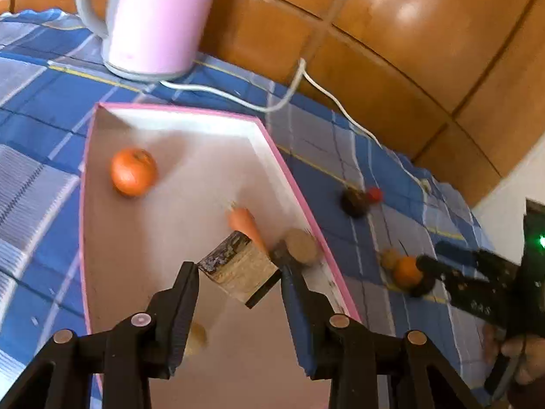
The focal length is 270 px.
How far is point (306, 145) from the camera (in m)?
0.383
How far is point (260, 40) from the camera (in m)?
0.447
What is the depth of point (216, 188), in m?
0.253
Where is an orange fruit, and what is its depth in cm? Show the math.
Location: (133, 171)
Edge pixels: (134, 147), (134, 197)
Size in pixels = 197 - 147 = 50 px
Actual size ≈ 3.9 cm
Depth = focal length * actual size / size in pixels = 270 * 3.9 / 50 = 21.1 cm
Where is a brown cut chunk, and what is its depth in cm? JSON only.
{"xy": [238, 271], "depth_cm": 11.2}
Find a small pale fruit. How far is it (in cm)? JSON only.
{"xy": [195, 339], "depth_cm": 14.2}
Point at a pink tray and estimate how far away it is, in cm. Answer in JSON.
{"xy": [286, 174], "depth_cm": 26.6}
